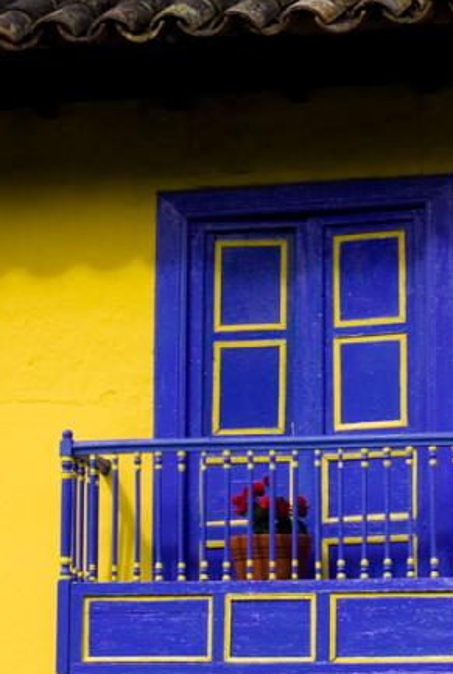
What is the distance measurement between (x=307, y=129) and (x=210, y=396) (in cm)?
129

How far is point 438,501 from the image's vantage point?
1241 cm

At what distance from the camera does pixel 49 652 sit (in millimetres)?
12769

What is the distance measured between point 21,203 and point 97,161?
41 centimetres

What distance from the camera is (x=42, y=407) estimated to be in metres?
13.2

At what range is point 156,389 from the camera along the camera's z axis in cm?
1295

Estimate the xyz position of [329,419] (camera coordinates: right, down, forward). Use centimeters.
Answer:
(45, 36, 1273)

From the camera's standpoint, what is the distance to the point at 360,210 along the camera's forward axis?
42.5 feet

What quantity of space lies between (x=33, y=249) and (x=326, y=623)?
2.53m

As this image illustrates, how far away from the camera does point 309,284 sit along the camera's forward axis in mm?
12913

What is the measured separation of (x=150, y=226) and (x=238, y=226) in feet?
1.36

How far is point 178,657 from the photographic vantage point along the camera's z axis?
12023mm

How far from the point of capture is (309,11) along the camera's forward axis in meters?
12.0

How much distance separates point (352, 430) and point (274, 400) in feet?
1.31

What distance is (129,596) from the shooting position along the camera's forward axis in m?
12.2

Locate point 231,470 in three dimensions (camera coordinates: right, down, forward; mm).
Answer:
(20, 580, 12614)

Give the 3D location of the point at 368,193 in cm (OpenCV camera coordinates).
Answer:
(63, -64, 1291)

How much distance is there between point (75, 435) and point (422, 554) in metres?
1.73
